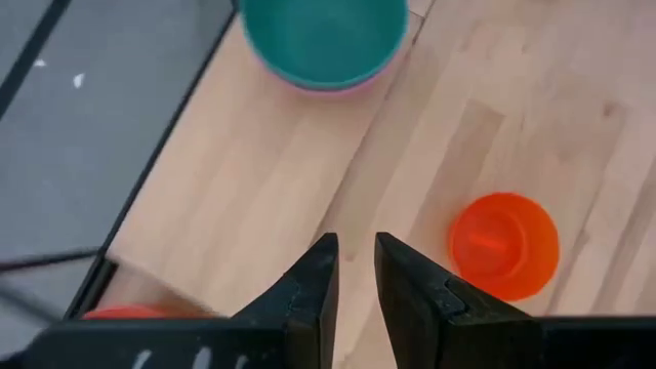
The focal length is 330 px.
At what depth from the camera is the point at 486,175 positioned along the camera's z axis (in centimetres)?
41.3

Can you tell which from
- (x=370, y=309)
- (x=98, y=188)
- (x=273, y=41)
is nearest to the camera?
(x=273, y=41)

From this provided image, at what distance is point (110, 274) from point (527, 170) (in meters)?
0.526

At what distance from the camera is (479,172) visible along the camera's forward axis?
1.355ft

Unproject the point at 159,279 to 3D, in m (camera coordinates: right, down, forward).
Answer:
(-0.185, 0.099, 0.356)

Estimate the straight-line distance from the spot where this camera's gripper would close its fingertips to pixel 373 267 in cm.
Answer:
30.4

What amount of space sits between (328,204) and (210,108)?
0.571 feet

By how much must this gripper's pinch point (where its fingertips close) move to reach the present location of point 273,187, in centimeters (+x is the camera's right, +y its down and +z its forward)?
(-7.4, -2.0, 26.0)

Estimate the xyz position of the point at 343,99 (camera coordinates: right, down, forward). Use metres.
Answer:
(0.015, -0.101, 0.382)

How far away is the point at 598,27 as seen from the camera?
430mm

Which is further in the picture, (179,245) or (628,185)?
(628,185)

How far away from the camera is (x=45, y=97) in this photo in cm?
128.2

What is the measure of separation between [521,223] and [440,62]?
8.93 inches

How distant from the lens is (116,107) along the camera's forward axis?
4.186 ft

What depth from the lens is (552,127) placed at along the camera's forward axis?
0.419m

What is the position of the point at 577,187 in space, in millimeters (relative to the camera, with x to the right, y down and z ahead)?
(309, -1, 411)

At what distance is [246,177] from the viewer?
37.0cm

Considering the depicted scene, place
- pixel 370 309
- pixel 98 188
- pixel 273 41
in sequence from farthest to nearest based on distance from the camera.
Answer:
pixel 98 188, pixel 370 309, pixel 273 41

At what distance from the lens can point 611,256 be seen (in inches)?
15.84

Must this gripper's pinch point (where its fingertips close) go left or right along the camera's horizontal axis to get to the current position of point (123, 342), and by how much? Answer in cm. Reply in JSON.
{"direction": "left", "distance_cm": 3.2}

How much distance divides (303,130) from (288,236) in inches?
4.72

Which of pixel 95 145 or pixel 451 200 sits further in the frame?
pixel 95 145

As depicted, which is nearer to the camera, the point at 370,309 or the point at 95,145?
the point at 370,309

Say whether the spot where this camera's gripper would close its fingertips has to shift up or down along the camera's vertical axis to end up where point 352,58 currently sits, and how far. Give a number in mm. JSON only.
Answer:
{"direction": "up", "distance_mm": 149}

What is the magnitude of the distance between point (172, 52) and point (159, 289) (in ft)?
3.880

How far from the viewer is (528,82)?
16.70 inches

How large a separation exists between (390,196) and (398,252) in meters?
0.330
